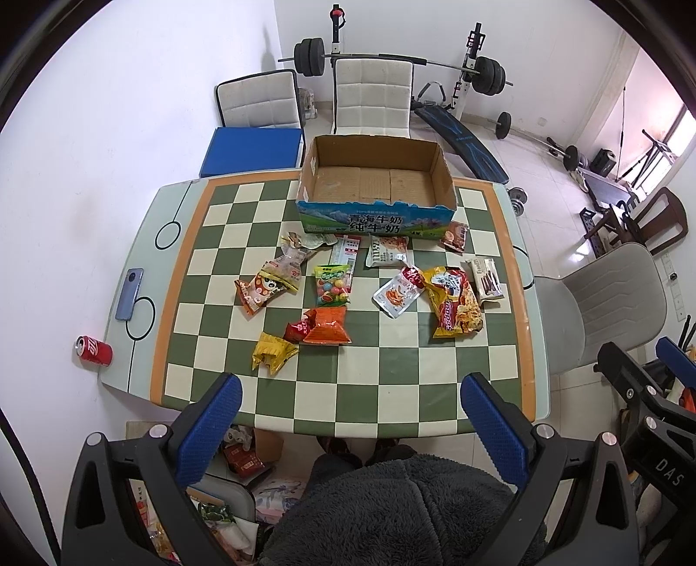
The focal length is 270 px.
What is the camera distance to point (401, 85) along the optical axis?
3.305 feet

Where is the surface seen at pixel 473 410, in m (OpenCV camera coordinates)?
(0.052, 0.049, 0.097)

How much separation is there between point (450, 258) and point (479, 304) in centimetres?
12.7

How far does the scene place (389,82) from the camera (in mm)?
1002

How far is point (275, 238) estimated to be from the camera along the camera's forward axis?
0.610 m

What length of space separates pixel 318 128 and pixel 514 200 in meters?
1.611

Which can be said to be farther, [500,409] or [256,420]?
[256,420]

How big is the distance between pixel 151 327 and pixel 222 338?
223mm

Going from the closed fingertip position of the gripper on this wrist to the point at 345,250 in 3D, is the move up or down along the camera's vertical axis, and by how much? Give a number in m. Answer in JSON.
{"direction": "up", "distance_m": 0.135}

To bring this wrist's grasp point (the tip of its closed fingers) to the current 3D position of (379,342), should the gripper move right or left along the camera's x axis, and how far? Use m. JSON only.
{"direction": "right", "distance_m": 0.057}

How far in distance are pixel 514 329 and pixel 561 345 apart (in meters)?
0.511

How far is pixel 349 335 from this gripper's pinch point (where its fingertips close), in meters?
0.392

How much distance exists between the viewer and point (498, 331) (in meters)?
0.517

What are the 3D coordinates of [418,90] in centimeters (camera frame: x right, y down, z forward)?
(58.3, -173.7, 171.8)

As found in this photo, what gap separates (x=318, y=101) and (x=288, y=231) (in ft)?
6.782

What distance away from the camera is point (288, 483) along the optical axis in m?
0.880

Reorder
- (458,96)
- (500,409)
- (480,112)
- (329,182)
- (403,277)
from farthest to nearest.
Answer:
(480,112) → (458,96) → (329,182) → (403,277) → (500,409)

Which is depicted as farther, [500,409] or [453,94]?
[453,94]

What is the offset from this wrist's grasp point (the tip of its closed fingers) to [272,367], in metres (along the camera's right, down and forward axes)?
(-0.139, 0.095, 0.324)

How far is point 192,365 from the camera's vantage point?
49.3 centimetres

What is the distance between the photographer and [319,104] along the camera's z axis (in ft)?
6.407

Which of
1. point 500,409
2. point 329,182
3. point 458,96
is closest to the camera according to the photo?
point 500,409

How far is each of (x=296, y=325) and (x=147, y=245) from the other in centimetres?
56.3

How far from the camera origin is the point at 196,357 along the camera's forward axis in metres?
0.501

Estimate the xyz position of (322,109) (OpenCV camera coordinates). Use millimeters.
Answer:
(-251, -1699, 2007)

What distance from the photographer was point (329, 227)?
1.908 feet

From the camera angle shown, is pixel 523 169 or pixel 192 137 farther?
pixel 523 169
